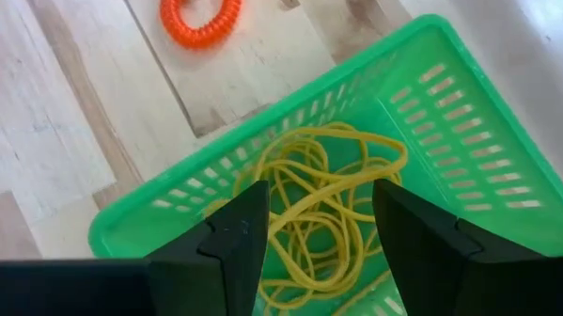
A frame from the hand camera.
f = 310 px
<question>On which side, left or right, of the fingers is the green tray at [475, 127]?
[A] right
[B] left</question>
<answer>[A] right</answer>
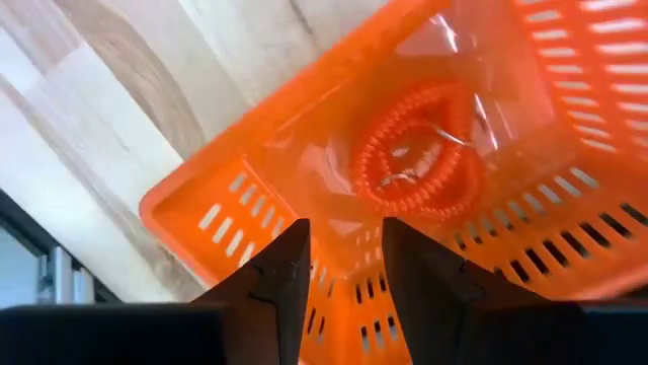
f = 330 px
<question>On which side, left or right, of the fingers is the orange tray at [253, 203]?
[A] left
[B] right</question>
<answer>[A] left</answer>
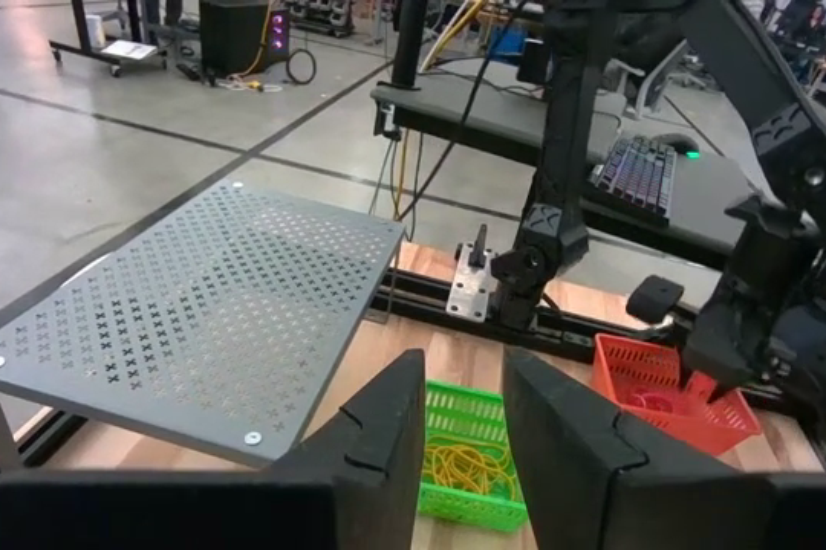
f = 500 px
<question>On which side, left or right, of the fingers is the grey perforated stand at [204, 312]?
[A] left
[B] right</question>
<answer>[A] left</answer>
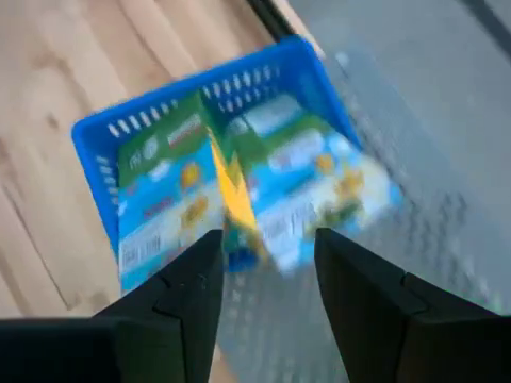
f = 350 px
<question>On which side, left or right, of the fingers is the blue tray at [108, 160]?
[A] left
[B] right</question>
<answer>[A] left</answer>
